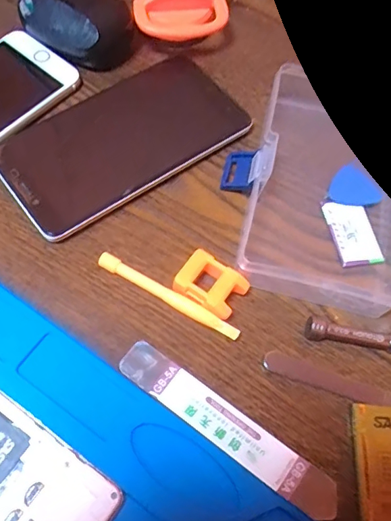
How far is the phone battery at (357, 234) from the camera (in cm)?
27.4
